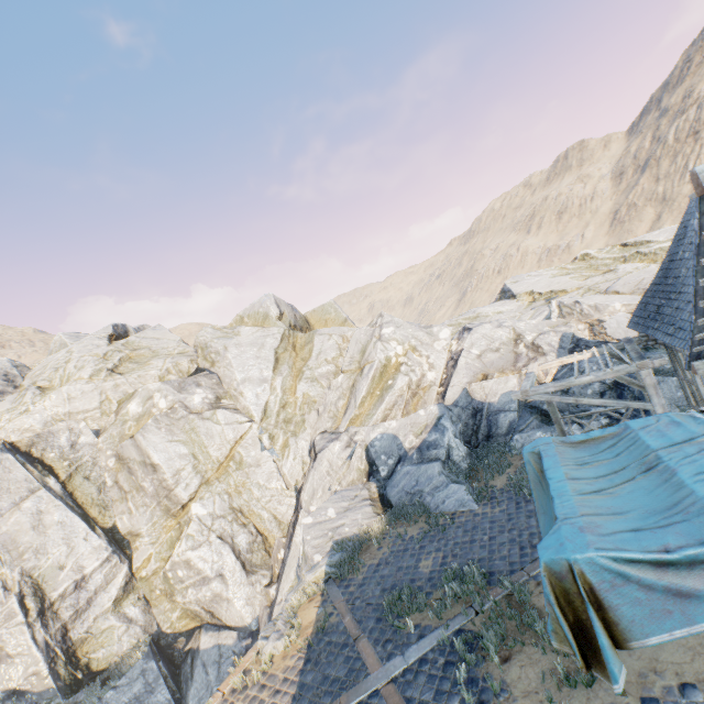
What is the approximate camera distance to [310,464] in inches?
757

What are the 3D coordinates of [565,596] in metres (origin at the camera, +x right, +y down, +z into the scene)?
(2.39, 2.74, 3.94)

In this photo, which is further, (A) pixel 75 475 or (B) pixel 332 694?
(A) pixel 75 475

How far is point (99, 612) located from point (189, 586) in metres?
4.34

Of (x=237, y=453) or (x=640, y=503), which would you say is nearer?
(x=640, y=503)

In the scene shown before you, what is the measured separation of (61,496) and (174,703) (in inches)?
464

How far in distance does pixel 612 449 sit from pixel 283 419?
721 inches

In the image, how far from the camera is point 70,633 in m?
16.8

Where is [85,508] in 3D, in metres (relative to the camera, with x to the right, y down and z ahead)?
(-15.14, 8.90, 19.98)

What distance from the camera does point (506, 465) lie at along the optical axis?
41.1 feet

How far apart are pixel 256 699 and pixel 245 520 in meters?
12.5

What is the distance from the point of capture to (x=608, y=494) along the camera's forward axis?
4602mm

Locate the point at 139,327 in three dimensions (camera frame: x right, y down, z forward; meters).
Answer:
(-21.71, -2.52, 35.91)

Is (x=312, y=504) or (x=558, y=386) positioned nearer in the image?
(x=558, y=386)

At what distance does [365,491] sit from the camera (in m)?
14.4

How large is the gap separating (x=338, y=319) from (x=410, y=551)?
22.7m

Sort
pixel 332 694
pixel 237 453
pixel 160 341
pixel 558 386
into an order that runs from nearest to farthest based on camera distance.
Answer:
pixel 332 694 < pixel 558 386 < pixel 237 453 < pixel 160 341

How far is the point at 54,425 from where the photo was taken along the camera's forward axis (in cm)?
2180

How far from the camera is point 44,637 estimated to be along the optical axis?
16.3m

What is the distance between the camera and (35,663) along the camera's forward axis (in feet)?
51.4

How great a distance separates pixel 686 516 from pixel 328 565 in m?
9.41

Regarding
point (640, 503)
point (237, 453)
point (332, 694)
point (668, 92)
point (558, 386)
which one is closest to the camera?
point (640, 503)

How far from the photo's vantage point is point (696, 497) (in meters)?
3.83
